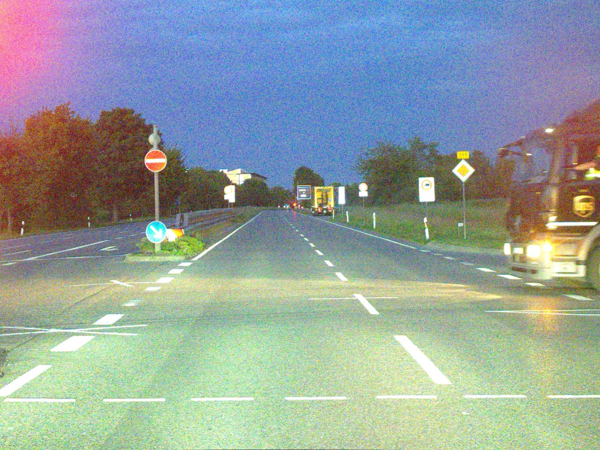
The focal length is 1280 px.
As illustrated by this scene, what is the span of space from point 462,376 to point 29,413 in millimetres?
4012

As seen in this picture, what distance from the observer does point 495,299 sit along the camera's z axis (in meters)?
20.9

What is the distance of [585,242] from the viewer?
21.8 meters

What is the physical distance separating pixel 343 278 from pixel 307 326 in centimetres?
1038

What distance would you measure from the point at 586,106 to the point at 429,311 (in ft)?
18.9

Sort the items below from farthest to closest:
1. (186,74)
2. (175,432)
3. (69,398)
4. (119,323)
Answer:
(186,74) > (119,323) > (69,398) > (175,432)

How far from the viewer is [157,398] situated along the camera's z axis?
10.2m

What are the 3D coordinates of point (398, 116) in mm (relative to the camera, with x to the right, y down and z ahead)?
(5232, -5688, 68188)

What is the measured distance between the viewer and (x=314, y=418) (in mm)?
9217

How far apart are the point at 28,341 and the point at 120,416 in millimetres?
5304

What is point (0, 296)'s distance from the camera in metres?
21.9

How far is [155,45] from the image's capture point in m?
34.8

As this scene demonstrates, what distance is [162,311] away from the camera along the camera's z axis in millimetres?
18373

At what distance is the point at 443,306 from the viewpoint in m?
19.4

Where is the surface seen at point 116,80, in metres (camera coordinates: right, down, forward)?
(-4.93, -3.87, 34.48)

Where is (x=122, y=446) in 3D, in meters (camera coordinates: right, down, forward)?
(-1.12, 1.39, 8.08)

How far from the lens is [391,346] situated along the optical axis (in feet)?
45.5

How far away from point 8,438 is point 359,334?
714cm

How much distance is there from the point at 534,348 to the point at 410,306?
5856mm

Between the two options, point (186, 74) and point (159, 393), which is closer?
point (159, 393)

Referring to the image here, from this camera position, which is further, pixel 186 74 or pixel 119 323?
pixel 186 74

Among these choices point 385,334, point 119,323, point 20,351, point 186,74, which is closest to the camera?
point 20,351
